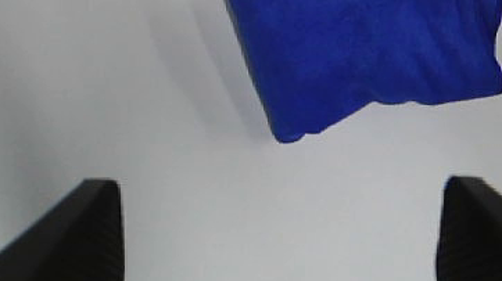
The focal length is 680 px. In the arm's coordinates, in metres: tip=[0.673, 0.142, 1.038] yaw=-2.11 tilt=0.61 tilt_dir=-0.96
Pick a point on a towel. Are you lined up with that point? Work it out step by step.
Towel: pixel (373, 38)
Where the gripper would land if lowered straight down: (126, 192)
Offset right in the picture: about 0.142 m
Offset up in the picture: about 0.096 m
Picture right, in the arm's axes = (cos(yaw), sin(yaw)) = (cos(-2.11), sin(-2.11)) = (-0.513, -0.858)
Picture up, in the arm's axes = (-sin(yaw), cos(yaw)) = (0.858, -0.513)
Move = offset right * picture right + offset up * picture up = 0.142 * (-0.513, -0.858) + 0.096 * (0.858, -0.513) = (0.010, -0.171) m
Target = tip + move = (0.673, 0.142) + (0.010, -0.171) = (0.683, -0.029) m
Distance to move = sqrt(0.010^2 + (-0.171)^2) = 0.171 m
Lined up (within 0.02 m)? 0.171 >= 0.02, so no
